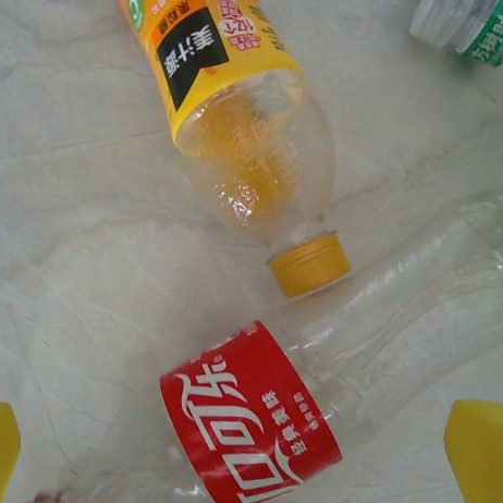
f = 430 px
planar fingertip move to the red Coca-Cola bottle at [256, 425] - 0.9 centimeters to the right, 3.7 centimeters down.
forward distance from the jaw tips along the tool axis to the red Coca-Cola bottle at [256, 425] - 3.5 centimeters.
